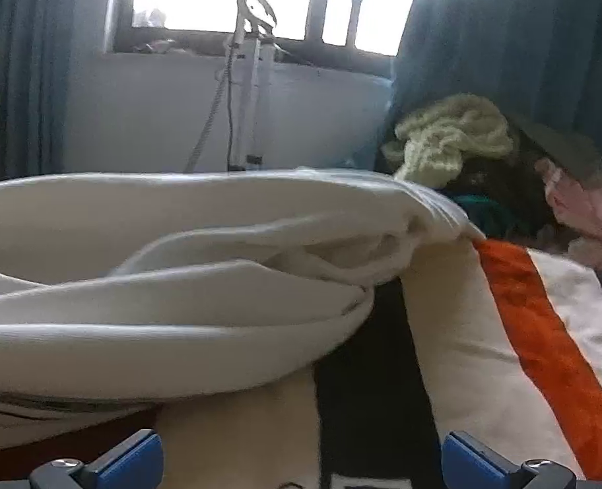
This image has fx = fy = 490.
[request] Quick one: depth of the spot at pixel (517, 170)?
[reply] 1.30 metres.
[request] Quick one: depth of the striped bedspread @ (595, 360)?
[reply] 0.42 metres.
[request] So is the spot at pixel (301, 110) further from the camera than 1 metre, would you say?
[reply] Yes.
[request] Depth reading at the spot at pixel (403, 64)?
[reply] 1.55 metres.
